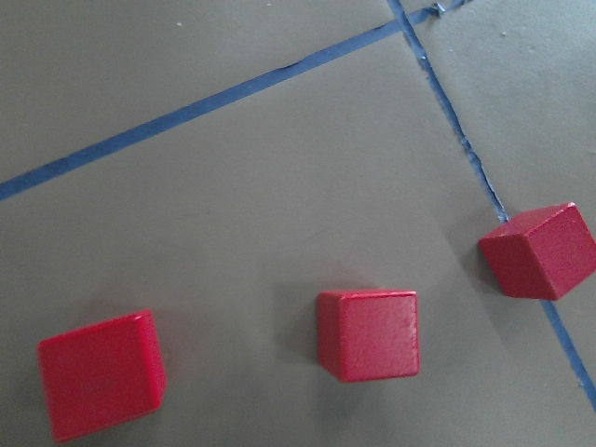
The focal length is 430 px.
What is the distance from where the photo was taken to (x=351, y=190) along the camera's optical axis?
313mm

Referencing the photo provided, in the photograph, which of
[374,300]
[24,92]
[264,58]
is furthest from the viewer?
[264,58]

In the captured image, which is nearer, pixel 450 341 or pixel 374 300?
pixel 374 300

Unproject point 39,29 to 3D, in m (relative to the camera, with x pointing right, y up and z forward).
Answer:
(-0.168, 0.128, 0.279)

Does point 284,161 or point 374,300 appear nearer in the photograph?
point 374,300

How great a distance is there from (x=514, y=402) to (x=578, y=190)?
0.589ft

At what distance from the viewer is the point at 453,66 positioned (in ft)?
1.130

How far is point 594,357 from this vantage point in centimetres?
34.0

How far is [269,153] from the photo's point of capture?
303 mm

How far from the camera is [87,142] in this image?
277mm

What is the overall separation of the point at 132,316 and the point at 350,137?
0.192m

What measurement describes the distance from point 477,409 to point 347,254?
14.7 centimetres

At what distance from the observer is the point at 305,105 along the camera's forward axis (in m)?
0.313

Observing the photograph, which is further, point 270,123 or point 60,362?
point 270,123

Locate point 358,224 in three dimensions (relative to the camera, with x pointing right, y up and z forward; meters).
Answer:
(0.043, 0.001, 0.311)

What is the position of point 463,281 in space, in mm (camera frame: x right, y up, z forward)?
(123, -42, 323)

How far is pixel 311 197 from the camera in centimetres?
30.6

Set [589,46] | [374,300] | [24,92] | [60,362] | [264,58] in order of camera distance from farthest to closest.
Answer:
[589,46] > [264,58] > [24,92] > [374,300] > [60,362]

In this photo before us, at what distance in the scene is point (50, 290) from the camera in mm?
263

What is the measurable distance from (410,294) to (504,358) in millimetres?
123

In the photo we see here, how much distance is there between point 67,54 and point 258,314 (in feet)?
0.692

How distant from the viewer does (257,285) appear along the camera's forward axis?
0.290m

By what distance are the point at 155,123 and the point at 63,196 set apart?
0.244ft
